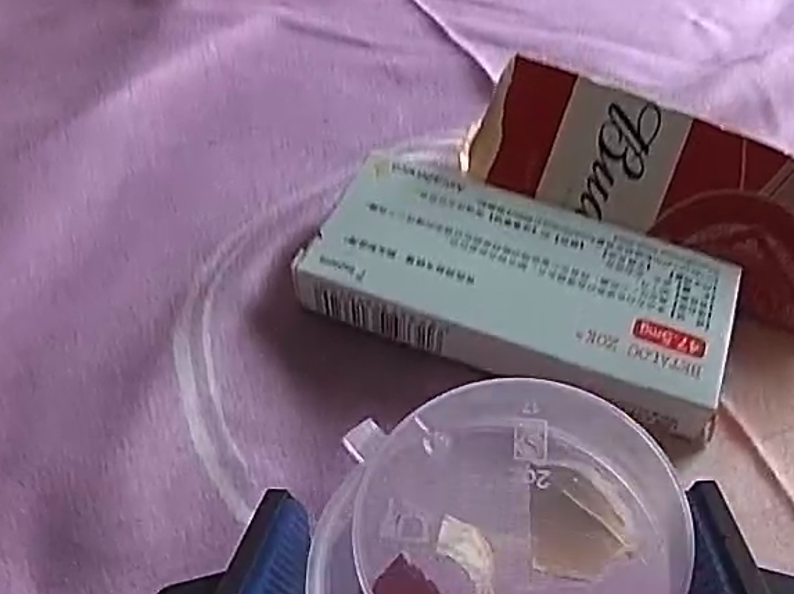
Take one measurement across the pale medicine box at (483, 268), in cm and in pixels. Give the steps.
Actual size: about 10.2 cm
Edges: (329, 213), (728, 357)
Apparent size = sqrt((728 - 329)^2 + (357 - 213)^2) = 424 px
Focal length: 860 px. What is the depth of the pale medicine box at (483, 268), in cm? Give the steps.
Depth = focal length * actual size / apparent size = 860 * 10.2 / 424 = 20.7 cm
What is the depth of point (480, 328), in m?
0.191
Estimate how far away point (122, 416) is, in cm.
18.2
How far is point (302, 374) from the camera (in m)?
0.196
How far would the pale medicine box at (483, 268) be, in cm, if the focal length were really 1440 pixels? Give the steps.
Depth = focal length * actual size / apparent size = 1440 * 10.2 / 424 = 34.6 cm
